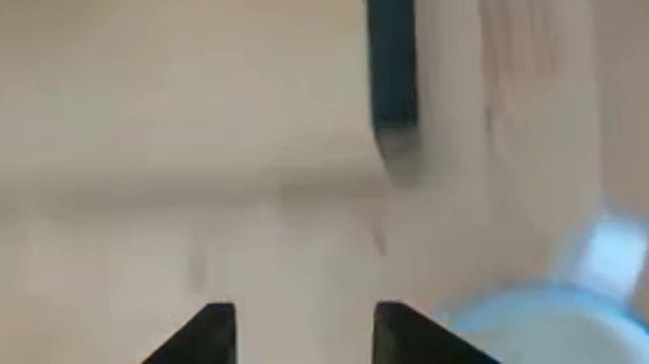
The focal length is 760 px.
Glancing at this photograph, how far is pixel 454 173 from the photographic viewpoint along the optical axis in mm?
356

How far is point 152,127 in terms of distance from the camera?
320 millimetres

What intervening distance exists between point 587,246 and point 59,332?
0.255 meters

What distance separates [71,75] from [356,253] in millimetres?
154

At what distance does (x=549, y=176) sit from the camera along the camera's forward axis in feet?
1.152

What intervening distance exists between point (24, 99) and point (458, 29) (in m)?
0.202

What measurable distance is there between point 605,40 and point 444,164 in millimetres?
88

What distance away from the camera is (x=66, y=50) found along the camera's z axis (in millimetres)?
329

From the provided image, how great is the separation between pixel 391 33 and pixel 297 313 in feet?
0.445

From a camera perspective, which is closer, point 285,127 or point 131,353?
point 285,127

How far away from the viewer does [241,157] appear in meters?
0.313

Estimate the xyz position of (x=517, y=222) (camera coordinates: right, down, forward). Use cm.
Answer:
(8.5, 1.9, 35.1)

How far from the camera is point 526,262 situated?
13.76 inches

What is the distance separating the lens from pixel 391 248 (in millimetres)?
357

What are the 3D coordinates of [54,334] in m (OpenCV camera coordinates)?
(-0.138, 0.078, 0.371)

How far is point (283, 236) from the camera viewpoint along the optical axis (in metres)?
0.363

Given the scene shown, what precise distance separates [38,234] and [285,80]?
0.162 meters

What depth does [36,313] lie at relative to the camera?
1.225 ft

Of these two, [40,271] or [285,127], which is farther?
[40,271]

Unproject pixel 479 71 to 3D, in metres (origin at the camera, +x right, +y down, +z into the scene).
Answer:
(0.069, -0.050, 0.357)
